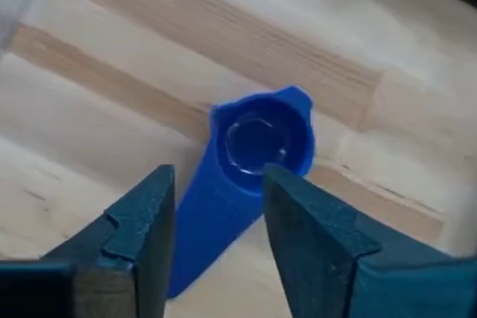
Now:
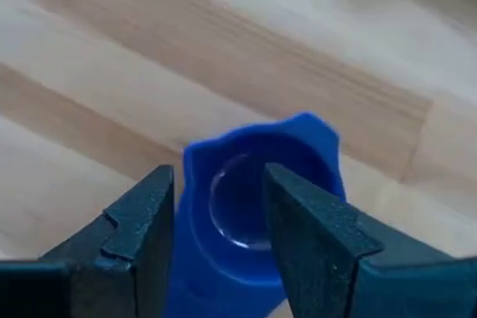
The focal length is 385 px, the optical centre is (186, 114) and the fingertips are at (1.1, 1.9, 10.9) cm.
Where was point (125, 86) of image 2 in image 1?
[166, 65]
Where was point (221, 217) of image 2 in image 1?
[235, 154]
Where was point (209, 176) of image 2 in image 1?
[226, 126]
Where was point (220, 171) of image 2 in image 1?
[234, 123]
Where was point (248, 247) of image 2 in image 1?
[253, 173]
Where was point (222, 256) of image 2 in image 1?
[235, 179]
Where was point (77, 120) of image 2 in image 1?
[133, 89]
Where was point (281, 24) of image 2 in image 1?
[276, 19]
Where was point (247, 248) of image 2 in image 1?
[252, 174]
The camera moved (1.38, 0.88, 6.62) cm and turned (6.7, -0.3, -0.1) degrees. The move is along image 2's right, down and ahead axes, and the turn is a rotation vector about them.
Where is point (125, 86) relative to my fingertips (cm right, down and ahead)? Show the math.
Same point in image 1: (166, 65)
Lens distortion: small
Without the rotation = (166, 65) rotated by (-6.7, 0.3, 0.1) degrees = (168, 110)
Parallax in x = 168 - 125 = 43 px
Pixels from centre = 168 - 186 = -18 px
Depth = (focal length * move right - pixels from centre * move ahead) / parallax = (385 * 1.38 - (-18) * 6.62) / 43 = (531.3 - (-119.16)) / 43 = 650.46 / 43 = 15.1 cm
Right of the camera = (x - centre x) * depth / focal length = (125 - 186) * 15.1 / 385 = -2.4 cm
Down from the camera = (y - centre y) * depth / focal length = (86 - 114) * 15.1 / 385 = -1.1 cm
Offset = (right, down, depth) - fingertips = (-2.4, -1.1, 15.1) - (1.1, 1.9, 10.9) = (-3.5, -3.0, 4.2) cm
Between the fingers? no
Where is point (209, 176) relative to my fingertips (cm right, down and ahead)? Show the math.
Same point in image 1: (226, 126)
Lens distortion: small
Without the rotation = (226, 126) rotated by (-6.7, 0.3, 0.1) degrees = (228, 172)
Parallax in x = 228 - 209 = 19 px
Pixels from centre = 228 - 186 = 42 px
Depth = (focal length * move right - pixels from centre * move ahead) / parallax = (385 * 1.38 - 42 * 6.62) / 19 = (531.3 - 278.04) / 19 = 253.26 / 19 = 13.3 cm
Right of the camera = (x - centre x) * depth / focal length = (209 - 186) * 13.3 / 385 = 0.8 cm
Down from the camera = (y - centre y) * depth / focal length = (176 - 114) * 13.3 / 385 = 2.1 cm
Offset = (right, down, depth) - fingertips = (0.8, 2.1, 13.3) - (1.1, 1.9, 10.9) = (-0.3, 0.2, 2.4) cm
Between the fingers? no
